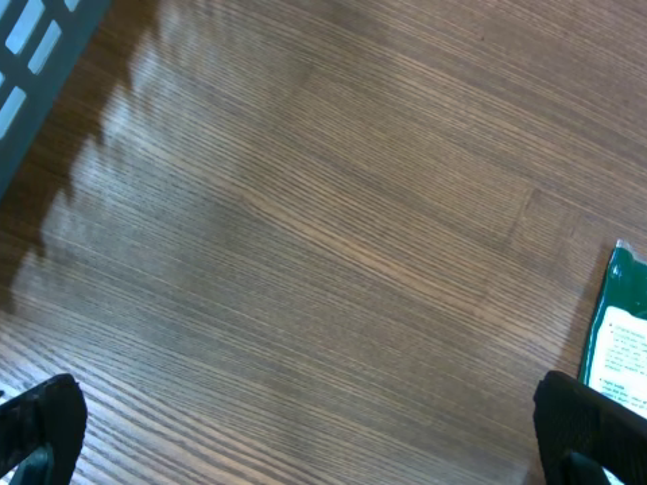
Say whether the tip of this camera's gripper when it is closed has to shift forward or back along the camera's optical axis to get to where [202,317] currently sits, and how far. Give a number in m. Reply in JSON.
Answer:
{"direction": "forward", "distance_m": 0.161}

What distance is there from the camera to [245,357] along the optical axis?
10.15 inches

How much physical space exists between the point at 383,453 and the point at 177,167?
21.3cm

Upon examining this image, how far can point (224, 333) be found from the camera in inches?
10.12

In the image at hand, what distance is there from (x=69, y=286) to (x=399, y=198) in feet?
0.667

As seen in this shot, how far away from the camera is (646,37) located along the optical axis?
30.9cm

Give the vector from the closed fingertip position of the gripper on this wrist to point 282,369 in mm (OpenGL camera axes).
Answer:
(-21, -42, -165)

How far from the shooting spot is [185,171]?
0.854 ft

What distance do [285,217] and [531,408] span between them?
7.67 inches

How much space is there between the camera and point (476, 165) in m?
0.286

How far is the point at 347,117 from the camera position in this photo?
276 millimetres

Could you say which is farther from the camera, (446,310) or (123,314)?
(446,310)

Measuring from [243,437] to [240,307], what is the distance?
76 mm

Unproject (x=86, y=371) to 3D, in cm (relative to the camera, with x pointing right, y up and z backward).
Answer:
(-13.5, -7.4, -24.5)

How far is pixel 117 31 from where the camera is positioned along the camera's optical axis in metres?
0.261

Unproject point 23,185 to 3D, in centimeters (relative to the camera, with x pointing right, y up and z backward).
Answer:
(-17.4, 3.3, -24.8)

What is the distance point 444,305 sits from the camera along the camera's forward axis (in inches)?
10.87

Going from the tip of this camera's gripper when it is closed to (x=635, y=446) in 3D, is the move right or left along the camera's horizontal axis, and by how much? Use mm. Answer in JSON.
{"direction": "right", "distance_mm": 48}

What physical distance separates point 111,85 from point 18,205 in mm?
89

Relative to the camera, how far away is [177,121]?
0.859 ft

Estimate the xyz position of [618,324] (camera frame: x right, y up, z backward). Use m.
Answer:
(0.190, -0.053, -0.285)

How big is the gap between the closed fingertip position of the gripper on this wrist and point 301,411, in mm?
178

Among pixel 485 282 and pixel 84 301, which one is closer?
pixel 84 301

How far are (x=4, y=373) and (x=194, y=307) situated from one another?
111mm
